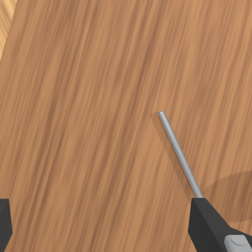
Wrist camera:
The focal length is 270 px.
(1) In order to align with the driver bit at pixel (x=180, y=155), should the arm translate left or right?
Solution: right
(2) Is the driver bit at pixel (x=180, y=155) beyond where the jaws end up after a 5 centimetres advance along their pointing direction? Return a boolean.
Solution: true
